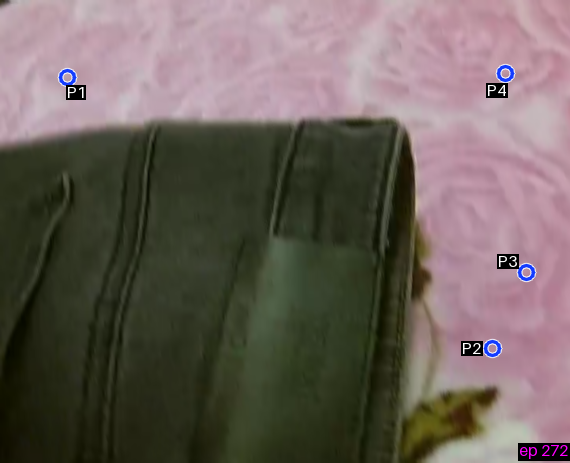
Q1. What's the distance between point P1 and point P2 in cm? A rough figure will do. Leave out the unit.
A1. 38

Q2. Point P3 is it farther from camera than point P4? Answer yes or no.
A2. no

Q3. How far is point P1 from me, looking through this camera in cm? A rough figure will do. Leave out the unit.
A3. 44

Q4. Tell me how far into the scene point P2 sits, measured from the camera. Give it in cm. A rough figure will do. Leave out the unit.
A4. 21

